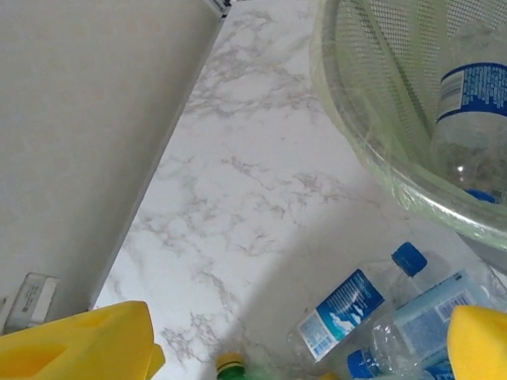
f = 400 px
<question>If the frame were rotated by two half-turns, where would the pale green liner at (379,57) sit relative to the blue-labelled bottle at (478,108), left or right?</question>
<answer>Left</answer>
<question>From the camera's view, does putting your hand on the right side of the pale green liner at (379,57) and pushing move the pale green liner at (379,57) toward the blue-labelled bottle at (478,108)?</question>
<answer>No</answer>
